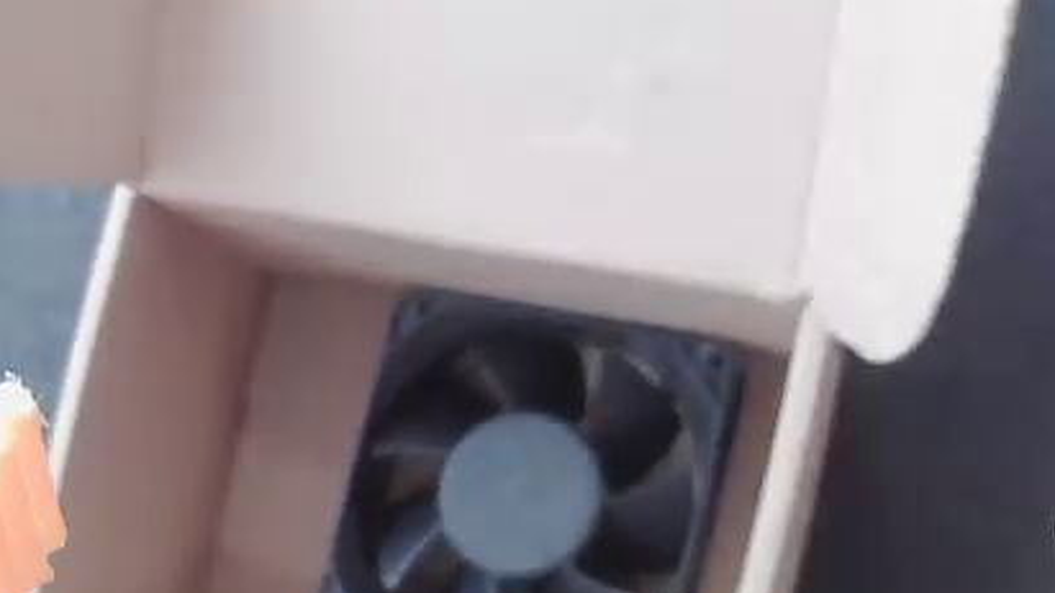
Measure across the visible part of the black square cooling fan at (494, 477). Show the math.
Actual span ≈ 9.4 cm
Opposite edges: (360, 444), (708, 531)
Span in pixels = √((708 − 360)² + (531 − 444)²) = 359 px
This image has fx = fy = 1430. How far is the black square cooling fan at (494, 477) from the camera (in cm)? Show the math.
Depth = focal length × actual span ÷ span in pixels = 1430 × 9.4 ÷ 359 = 37.4 cm
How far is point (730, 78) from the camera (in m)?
0.29
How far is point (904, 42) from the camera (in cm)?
23.7
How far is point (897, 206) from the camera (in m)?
0.23
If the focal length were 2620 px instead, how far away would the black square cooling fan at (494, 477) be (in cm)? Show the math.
Depth = focal length × actual span ÷ span in pixels = 2620 × 9.4 ÷ 359 = 68.6 cm
